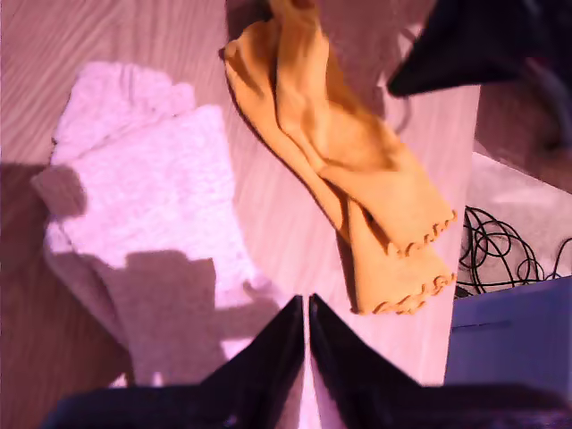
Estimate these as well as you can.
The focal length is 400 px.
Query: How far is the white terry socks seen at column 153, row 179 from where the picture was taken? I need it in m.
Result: 0.214 m.
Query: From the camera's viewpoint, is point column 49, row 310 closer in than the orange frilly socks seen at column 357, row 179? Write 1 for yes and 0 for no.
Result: 1
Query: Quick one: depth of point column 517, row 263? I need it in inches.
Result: 56.5 in.
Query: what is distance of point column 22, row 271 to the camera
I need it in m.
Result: 0.214 m.
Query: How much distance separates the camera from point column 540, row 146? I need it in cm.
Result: 166.0 cm.
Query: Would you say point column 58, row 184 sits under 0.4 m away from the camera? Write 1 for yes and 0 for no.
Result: 1
